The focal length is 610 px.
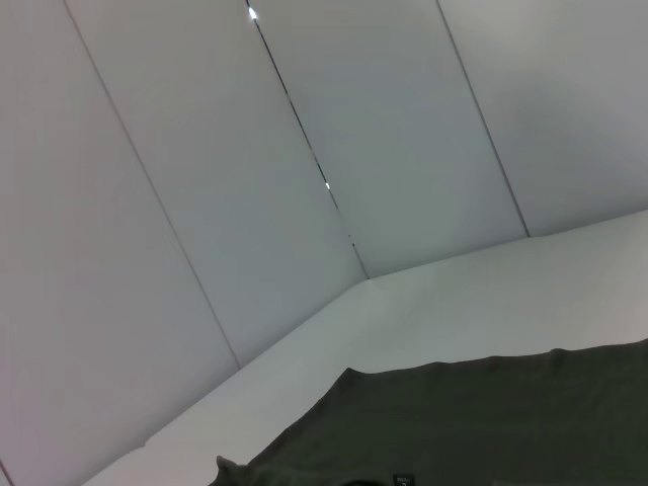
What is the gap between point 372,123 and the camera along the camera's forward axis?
1.145 metres

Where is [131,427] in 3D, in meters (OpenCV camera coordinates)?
(-0.299, 0.273, 0.931)

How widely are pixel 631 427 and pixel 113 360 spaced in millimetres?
733

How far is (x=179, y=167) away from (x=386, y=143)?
1.241ft

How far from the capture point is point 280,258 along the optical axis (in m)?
1.184

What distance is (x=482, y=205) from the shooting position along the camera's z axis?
42.57 inches

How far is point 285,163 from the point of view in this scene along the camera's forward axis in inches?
48.18

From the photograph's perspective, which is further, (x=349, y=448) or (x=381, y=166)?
(x=381, y=166)

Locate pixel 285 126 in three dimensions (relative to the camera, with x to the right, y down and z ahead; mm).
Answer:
(-90, -242, 1236)

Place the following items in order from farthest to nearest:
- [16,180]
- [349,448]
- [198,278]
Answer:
[198,278] → [16,180] → [349,448]

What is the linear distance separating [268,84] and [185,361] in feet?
1.850

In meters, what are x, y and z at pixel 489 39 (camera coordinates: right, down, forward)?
(0.246, -0.318, 0.953)

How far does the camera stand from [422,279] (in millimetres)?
1107

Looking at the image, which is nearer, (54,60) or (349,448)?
(349,448)

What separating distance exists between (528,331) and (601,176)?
0.392m

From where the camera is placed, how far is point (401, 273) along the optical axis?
1.235m

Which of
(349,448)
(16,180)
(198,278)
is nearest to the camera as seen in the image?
(349,448)

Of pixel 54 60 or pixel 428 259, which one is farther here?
pixel 428 259

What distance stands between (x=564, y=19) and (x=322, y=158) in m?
0.534

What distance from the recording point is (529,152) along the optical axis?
99.1 centimetres

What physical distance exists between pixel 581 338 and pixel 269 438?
349mm

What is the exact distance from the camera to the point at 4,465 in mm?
803

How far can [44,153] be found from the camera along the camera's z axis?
2.957 feet
